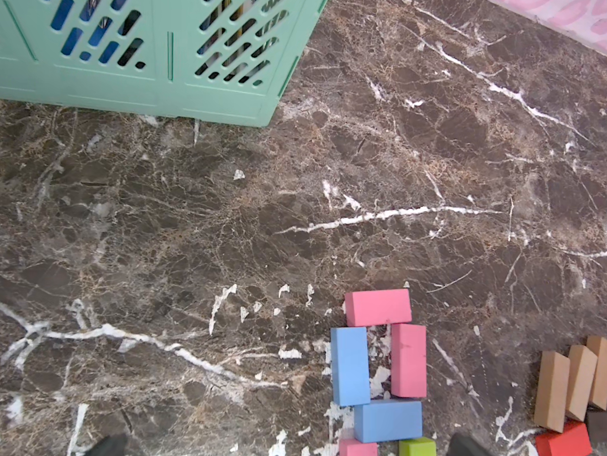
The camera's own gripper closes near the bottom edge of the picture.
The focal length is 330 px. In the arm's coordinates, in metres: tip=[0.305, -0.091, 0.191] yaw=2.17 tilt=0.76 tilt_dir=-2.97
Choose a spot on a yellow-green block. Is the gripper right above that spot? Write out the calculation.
Yellow-green block: at (418, 450)
Going straight down, the gripper lands at: (203, 382)
Error right in the image ≈ 0.183 m
Error up in the image ≈ -0.058 m
Image right, in the arm's axes = (cos(yaw), sin(yaw)) = (cos(2.17), sin(2.17)) = (-0.564, 0.826)
Image up, in the arm's axes = (-sin(yaw), cos(yaw)) = (-0.826, -0.564)
Move = error right * image right + error up * image up = 0.183 * (-0.564, 0.826) + (-0.058) * (-0.826, -0.564) = (-0.055, 0.184) m
Goal = tip + move = (0.305, -0.091) + (-0.055, 0.184) = (0.250, 0.093) m
Distance to move = sqrt((-0.055)^2 + 0.184^2) = 0.192 m
Lined up (within 0.02 m)? 0.192 >= 0.02, so no
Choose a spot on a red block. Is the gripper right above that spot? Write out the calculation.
Red block: at (561, 448)
Going straight down, the gripper lands at: (203, 382)
Error right in the image ≈ 0.363 m
Error up in the image ≈ -0.073 m
Image right, in the arm's axes = (cos(yaw), sin(yaw)) = (cos(2.17), sin(2.17)) = (-0.564, 0.826)
Image up, in the arm's axes = (-sin(yaw), cos(yaw)) = (-0.826, -0.564)
Move = error right * image right + error up * image up = 0.363 * (-0.564, 0.826) + (-0.073) * (-0.826, -0.564) = (-0.144, 0.341) m
Goal = tip + move = (0.305, -0.091) + (-0.144, 0.341) = (0.161, 0.250) m
Distance to move = sqrt((-0.144)^2 + 0.341^2) = 0.370 m
Lined up (within 0.02 m)? 0.370 >= 0.02, so no
